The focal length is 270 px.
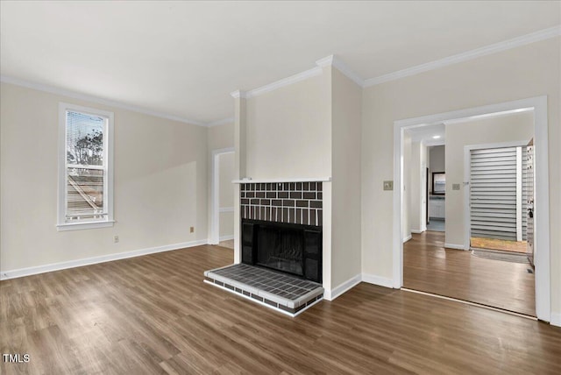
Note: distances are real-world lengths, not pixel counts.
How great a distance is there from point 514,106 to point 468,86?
478 millimetres

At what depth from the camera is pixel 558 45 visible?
2.43 meters

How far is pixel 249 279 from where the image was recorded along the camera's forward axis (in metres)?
3.24

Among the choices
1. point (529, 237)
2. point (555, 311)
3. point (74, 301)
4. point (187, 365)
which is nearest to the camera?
point (187, 365)

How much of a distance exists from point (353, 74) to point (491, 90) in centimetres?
146

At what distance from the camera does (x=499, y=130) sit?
4965 mm

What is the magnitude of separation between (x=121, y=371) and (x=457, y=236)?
5932mm

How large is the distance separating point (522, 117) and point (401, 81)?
3157 millimetres

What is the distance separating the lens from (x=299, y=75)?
341 cm

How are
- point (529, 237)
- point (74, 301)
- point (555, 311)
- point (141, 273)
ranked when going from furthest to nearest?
point (529, 237)
point (141, 273)
point (74, 301)
point (555, 311)

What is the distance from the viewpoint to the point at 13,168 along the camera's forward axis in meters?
3.62

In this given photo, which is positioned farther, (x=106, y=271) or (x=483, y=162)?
(x=483, y=162)

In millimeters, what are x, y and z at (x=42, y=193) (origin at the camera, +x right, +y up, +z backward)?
(-3452, -83, -3857)

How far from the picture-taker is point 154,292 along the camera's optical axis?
3.17m

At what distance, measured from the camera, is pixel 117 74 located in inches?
136

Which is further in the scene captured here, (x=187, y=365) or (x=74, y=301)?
(x=74, y=301)

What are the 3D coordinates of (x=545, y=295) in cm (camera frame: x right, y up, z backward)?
(242, -99, -242)

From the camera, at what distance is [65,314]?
2609 millimetres

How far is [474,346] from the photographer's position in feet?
6.77

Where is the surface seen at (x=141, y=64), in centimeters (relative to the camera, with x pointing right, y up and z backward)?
(-166, 148, -319)

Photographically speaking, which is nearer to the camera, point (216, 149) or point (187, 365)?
point (187, 365)

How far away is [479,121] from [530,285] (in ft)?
10.6

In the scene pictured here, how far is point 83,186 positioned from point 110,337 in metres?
3.06
